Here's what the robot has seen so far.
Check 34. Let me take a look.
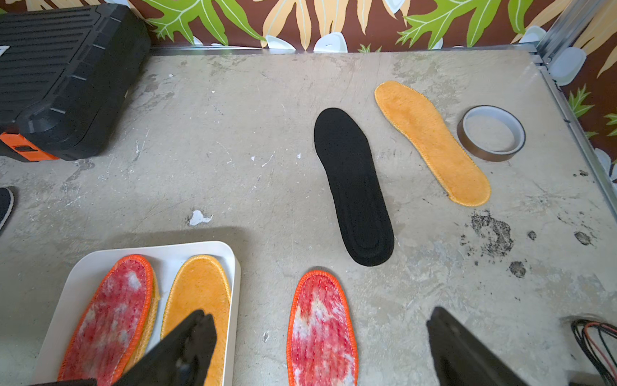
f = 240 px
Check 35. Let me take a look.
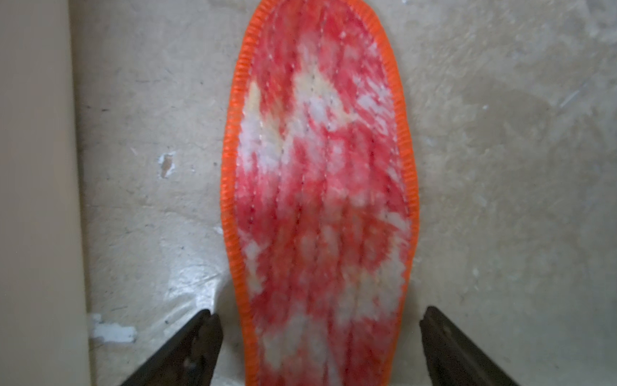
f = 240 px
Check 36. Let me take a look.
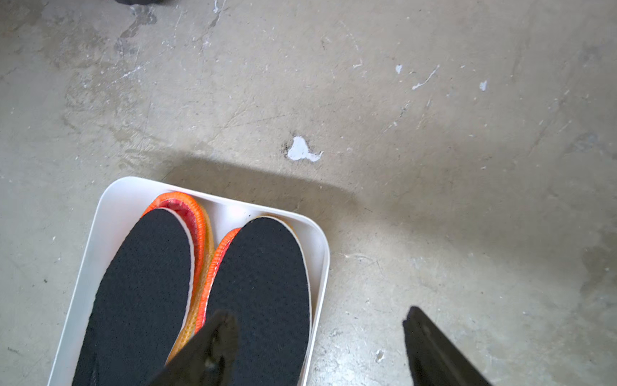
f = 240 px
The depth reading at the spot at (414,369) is 9 cm.
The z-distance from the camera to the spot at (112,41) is 26 cm.
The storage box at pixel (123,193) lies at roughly 20 cm from the camera.
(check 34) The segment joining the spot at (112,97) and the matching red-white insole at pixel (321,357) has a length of 47 cm.
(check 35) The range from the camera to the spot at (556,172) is 10 cm.
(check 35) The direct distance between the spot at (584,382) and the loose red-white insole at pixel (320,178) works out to 14 cm.
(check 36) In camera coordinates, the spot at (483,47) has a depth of 20 cm.
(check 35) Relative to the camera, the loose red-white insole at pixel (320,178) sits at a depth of 9 cm.
